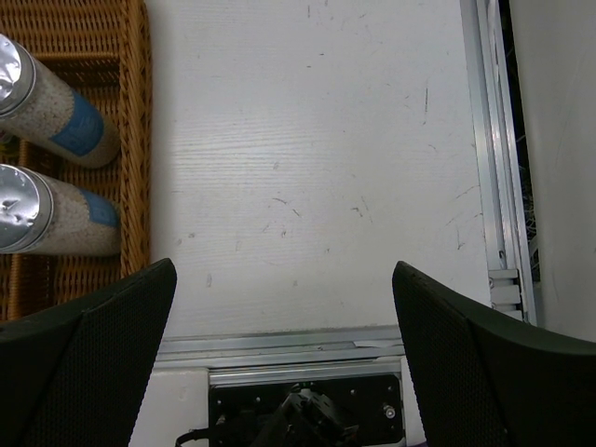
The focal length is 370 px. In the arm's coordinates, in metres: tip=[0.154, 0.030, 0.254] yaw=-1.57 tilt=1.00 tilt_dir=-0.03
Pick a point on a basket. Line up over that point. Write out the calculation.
Basket: at (91, 42)
Spot straight below the gripper: (281, 270)
Error right in the image ≈ -0.216 m
Error up in the image ≈ 0.250 m
Image right, in the arm's axes = (cos(yaw), sin(yaw)) = (cos(-1.57), sin(-1.57)) = (0.001, -1.000)
Image up, in the arm's axes = (-sin(yaw), cos(yaw)) = (1.000, 0.001)
Move = error right * image right + error up * image up = -0.216 * (0.001, -1.000) + 0.250 * (1.000, 0.001) = (0.250, 0.216) m
Goal = tip + move = (0.154, 0.030) + (0.250, 0.216) = (0.404, 0.246) m
Length of the move = sqrt(0.250^2 + 0.216^2) = 0.330 m
Already lined up (within 0.02 m)? 0.330 >= 0.02, so no
